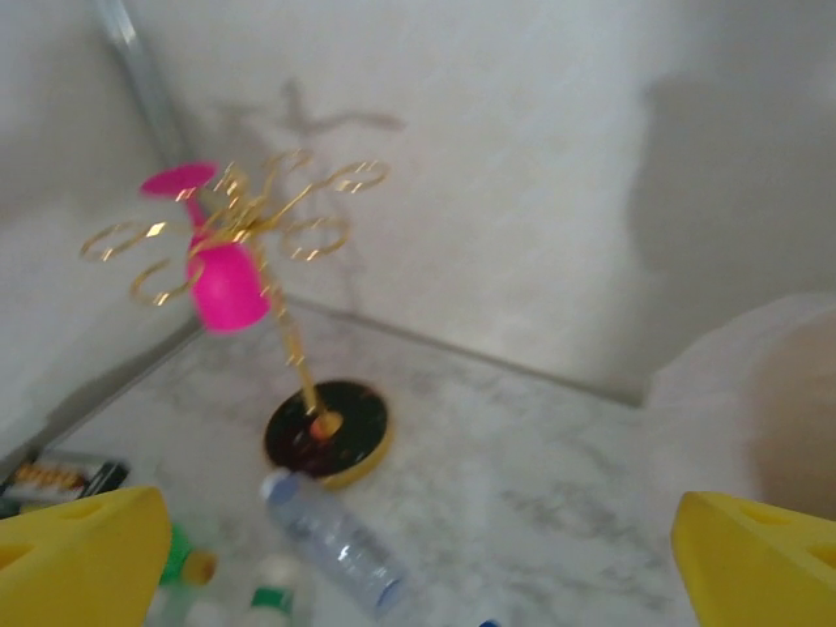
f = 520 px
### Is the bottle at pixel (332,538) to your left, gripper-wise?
yes

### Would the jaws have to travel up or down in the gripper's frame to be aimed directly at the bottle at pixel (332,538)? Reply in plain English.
In the gripper's own frame, the vertical direction toward the bottle at pixel (332,538) is down.

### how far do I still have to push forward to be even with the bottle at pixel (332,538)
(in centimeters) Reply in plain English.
Along the gripper's pointing direction, the bottle at pixel (332,538) lies ahead of the fingertips by 27 centimeters.

